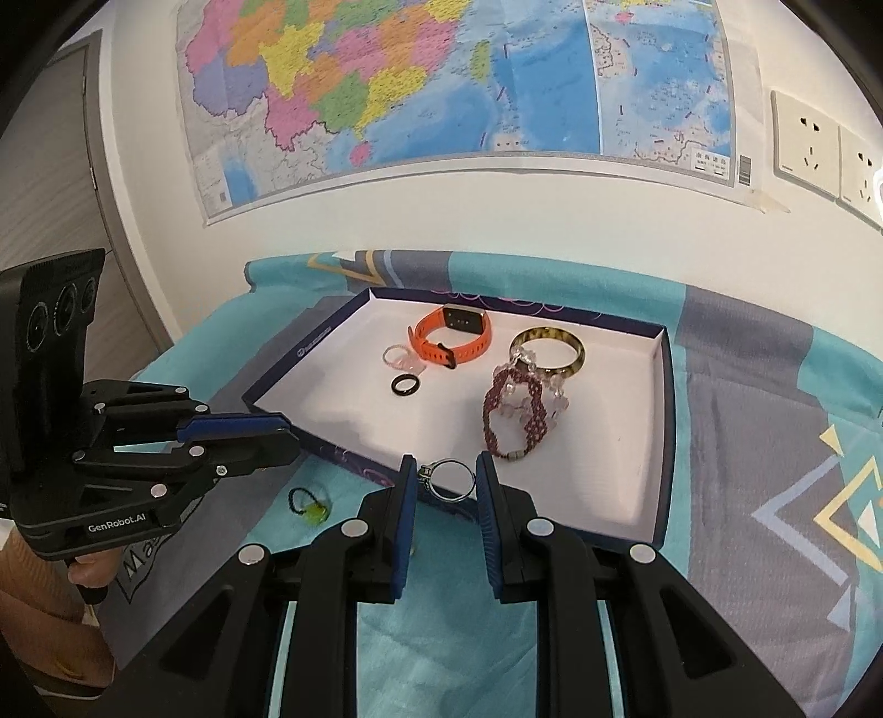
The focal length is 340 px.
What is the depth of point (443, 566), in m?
0.157
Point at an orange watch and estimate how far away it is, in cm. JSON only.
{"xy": [458, 317], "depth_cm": 30.0}
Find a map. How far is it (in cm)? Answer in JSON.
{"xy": [259, 118], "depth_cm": 34.7}
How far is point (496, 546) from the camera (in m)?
0.075
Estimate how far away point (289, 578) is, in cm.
6.4
